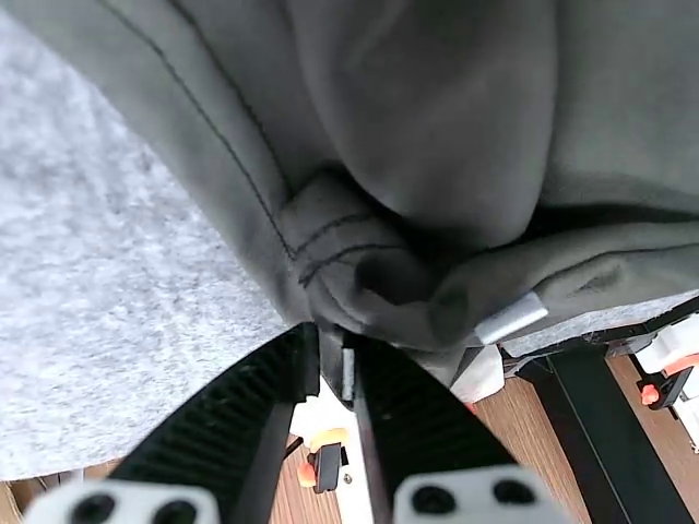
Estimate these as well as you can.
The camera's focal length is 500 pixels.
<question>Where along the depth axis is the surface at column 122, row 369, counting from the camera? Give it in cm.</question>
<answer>16.6</answer>
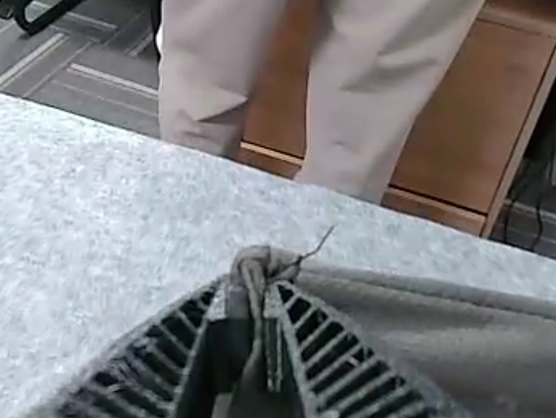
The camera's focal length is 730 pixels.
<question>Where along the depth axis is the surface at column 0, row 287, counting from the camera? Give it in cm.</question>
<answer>49.6</answer>
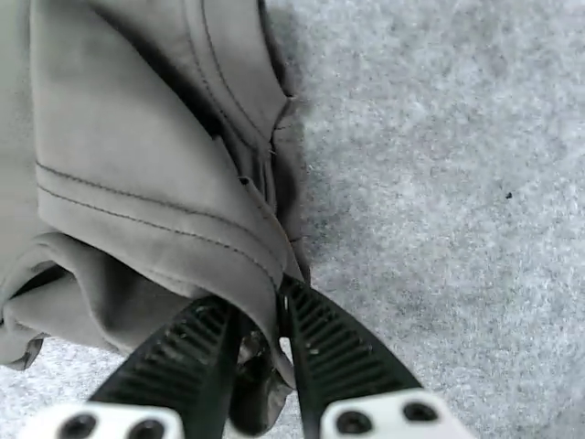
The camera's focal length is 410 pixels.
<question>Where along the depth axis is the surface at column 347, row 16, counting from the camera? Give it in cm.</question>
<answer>17.3</answer>
